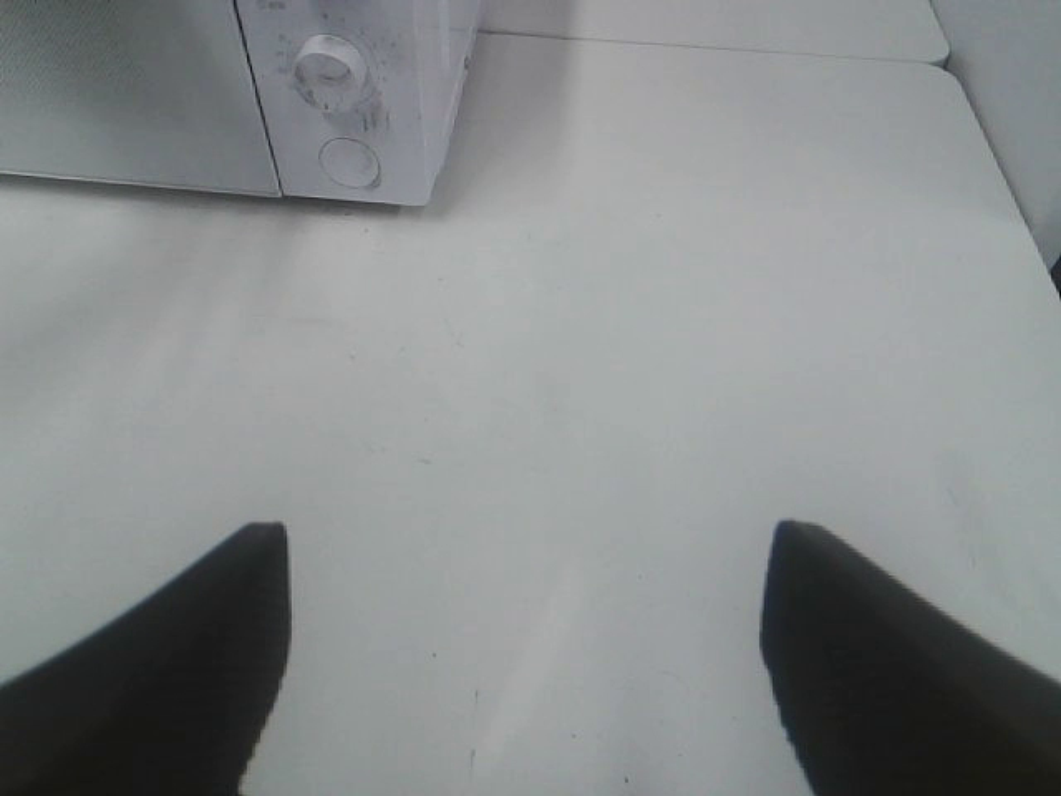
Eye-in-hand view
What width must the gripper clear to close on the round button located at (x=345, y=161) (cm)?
Just about 3.6 cm.
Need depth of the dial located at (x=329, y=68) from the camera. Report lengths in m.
It's about 0.433 m away.
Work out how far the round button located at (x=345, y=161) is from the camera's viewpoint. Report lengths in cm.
49.8 cm or so.
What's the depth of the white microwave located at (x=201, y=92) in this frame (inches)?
Around 18.5 in.
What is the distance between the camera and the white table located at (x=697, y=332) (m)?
0.480 m, roughly.
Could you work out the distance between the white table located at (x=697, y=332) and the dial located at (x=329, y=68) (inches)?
My estimate is 9.7 in.
